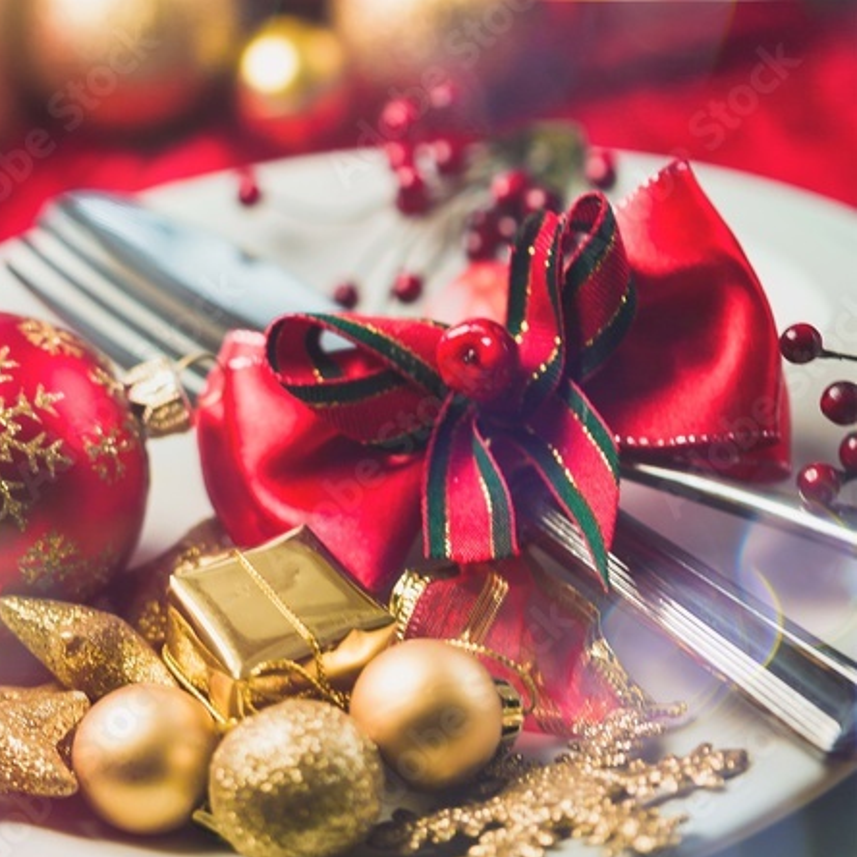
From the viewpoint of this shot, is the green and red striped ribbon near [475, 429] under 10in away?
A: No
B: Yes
A
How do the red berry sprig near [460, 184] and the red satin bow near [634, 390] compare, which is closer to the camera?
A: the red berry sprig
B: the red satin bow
B
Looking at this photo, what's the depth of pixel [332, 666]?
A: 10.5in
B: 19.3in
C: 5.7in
B
